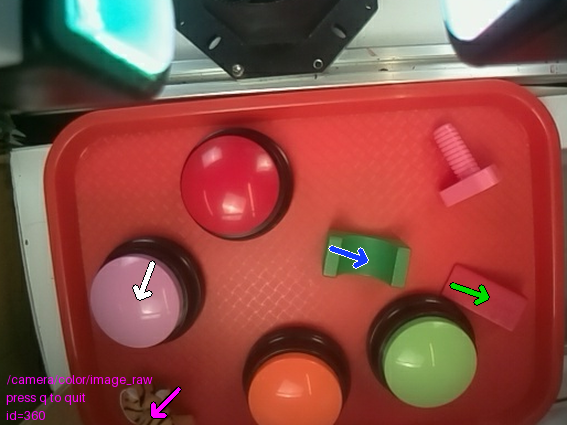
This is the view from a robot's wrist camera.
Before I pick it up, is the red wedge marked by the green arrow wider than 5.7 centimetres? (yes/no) No.
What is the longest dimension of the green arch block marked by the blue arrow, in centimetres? 5.9 centimetres.
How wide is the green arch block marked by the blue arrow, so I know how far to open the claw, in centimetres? 3.0 centimetres.
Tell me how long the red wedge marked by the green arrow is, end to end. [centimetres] 6.1 centimetres.
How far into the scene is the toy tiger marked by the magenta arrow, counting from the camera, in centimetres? 27.4 centimetres.
